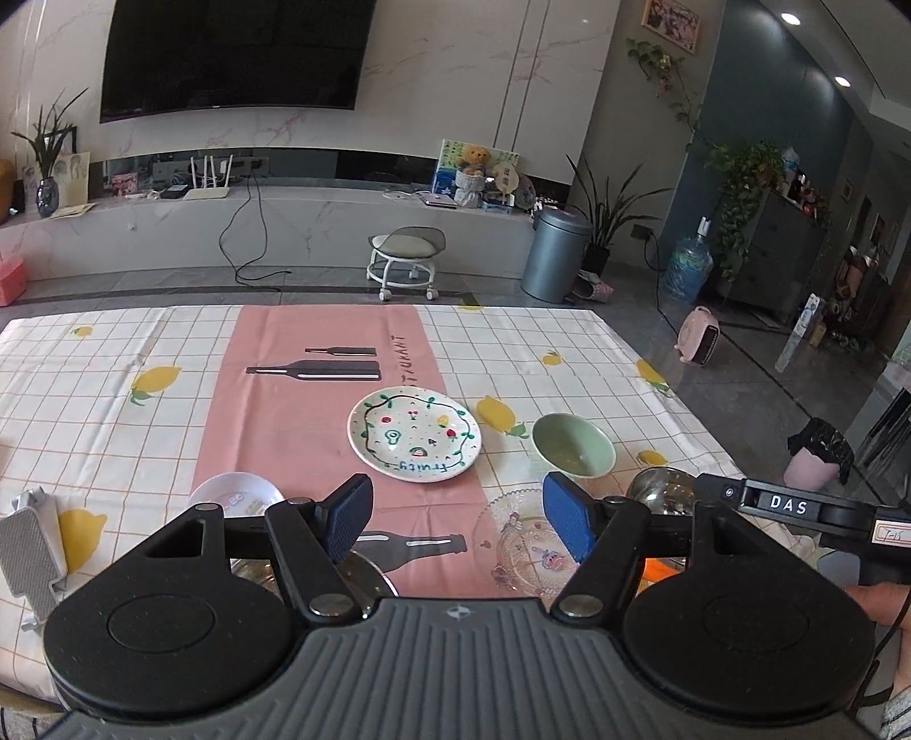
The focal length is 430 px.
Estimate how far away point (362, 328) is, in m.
0.64
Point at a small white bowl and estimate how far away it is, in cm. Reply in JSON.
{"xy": [245, 494], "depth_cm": 35.1}
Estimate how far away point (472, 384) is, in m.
0.58
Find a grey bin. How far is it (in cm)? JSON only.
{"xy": [561, 232], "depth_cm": 175.8}
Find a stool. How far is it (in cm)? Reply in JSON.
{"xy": [409, 245], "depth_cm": 152.7}
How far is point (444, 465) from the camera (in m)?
0.44
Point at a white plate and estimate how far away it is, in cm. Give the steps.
Location: (409, 432)
Endpoints: (348, 421), (480, 447)
Size in pixels = √((480 − 348)² + (447 − 421)²) = 135 px
Actual size ≈ 14.8 cm
Depth = focal length × actual size / size in pixels = 430 × 14.8 / 135 = 47.1 cm
